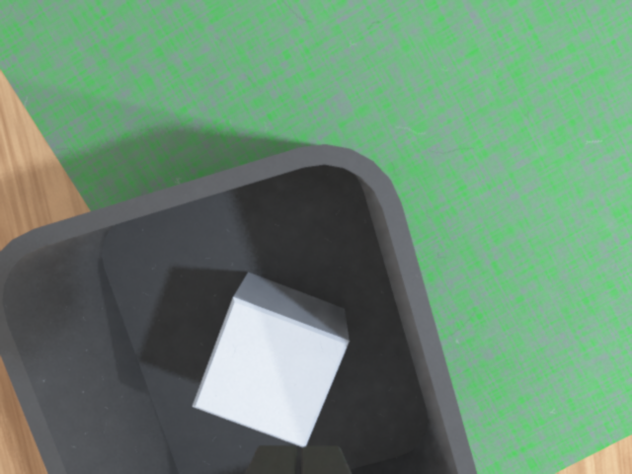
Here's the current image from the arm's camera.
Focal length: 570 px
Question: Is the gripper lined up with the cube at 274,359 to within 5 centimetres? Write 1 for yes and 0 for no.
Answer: 1

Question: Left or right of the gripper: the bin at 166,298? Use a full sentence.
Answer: To bring the tool in line with the bin at 166,298, nudge it left.

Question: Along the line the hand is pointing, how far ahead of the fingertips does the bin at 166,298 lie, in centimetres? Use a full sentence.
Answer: Counting only the direction the gripper points, the bin at 166,298 is ahead of the jaw tips by 14.4 centimetres.

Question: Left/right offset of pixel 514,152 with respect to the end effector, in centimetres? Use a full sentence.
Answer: The left/right displacement of pixel 514,152 relative to the tool tip is 8.9 centimetres to the right.

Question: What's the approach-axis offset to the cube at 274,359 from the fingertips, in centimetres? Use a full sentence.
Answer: Moving straight along its axis, the tool tip reaches the level of the cube at 274,359 after 9.8 centimetres.

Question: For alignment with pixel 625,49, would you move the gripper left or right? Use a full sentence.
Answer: To line up with pixel 625,49, the gripper must shift right.

